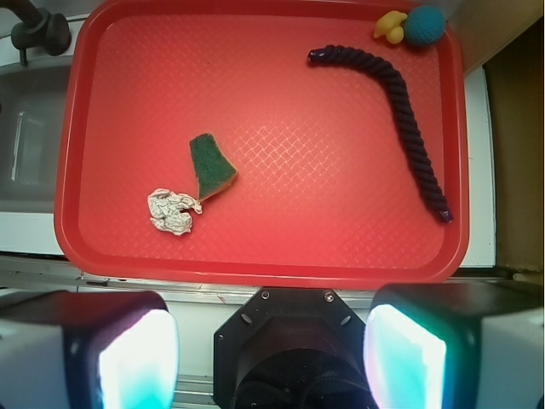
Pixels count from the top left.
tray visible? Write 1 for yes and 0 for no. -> 1
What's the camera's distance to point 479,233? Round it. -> Roughly 11 inches
